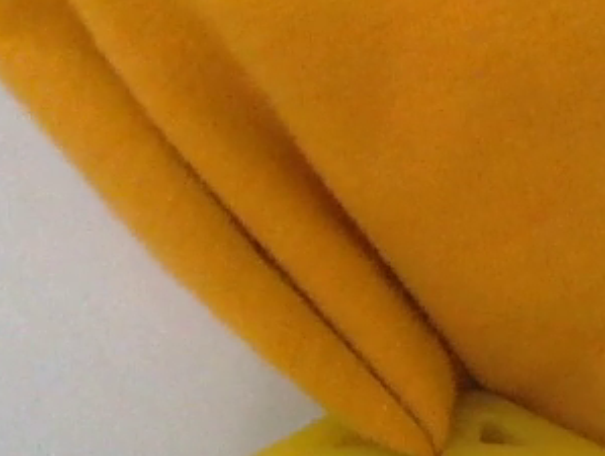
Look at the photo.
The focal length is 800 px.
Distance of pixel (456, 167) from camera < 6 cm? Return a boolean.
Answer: false
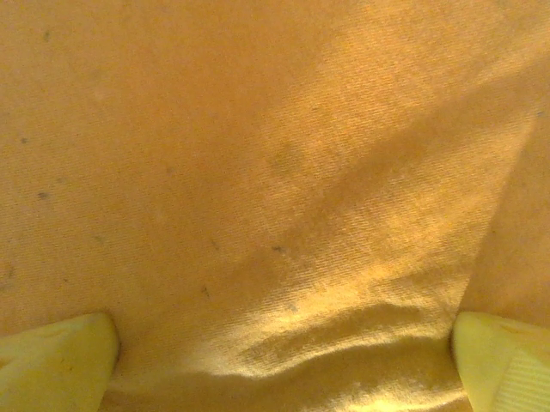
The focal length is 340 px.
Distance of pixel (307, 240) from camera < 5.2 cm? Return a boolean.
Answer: false
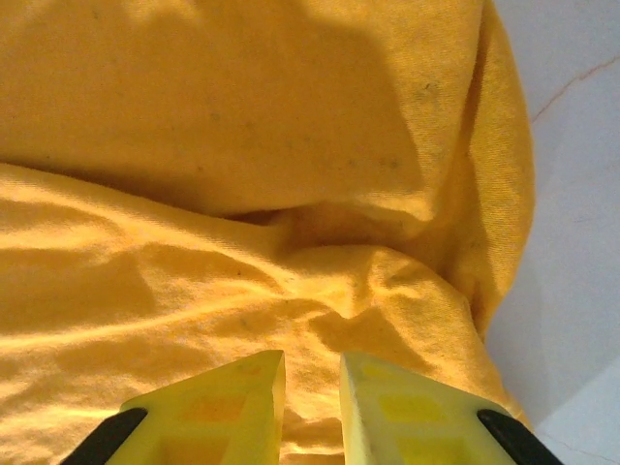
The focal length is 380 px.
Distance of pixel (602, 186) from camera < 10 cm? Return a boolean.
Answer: false
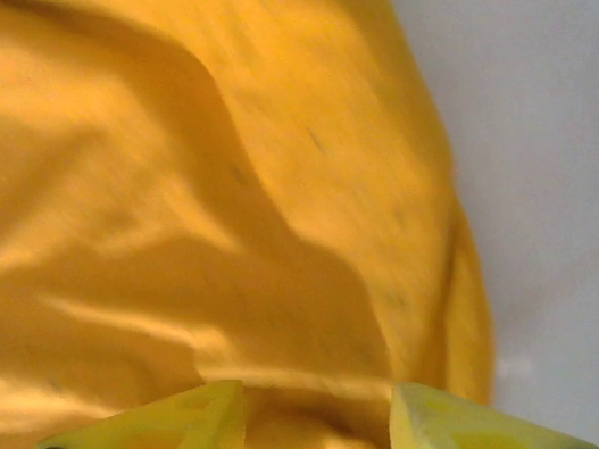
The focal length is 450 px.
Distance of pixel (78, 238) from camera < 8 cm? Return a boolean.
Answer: false
